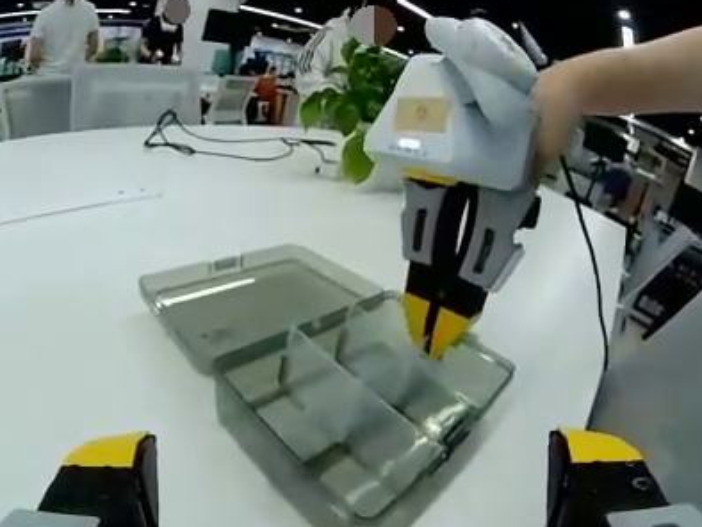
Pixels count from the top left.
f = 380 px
Q1. Tell me how far into the scene the box at (359, 417) sits, measured from the camera.
Options: 0.75 m | 0.38 m | 0.19 m
A1. 0.19 m

Q2. closer one? point (572, 248) / point (168, 50)
Options: point (572, 248) | point (168, 50)
A2. point (572, 248)

Q3. the depth at point (205, 31)?
Options: 2.04 m | 4.37 m | 1.40 m | 2.99 m
A3. 2.99 m

Q4. What is the distance between the camera and point (483, 155)?
Options: 0.21 m | 0.14 m
A4. 0.14 m

Q5. From the camera's point of view, which is nearer: point (449, 495) or point (383, 255)?
Options: point (383, 255) | point (449, 495)
A5. point (449, 495)

Q6. Find the distance between point (469, 145) and the camera.
Options: 0.14 m | 0.26 m
A6. 0.14 m

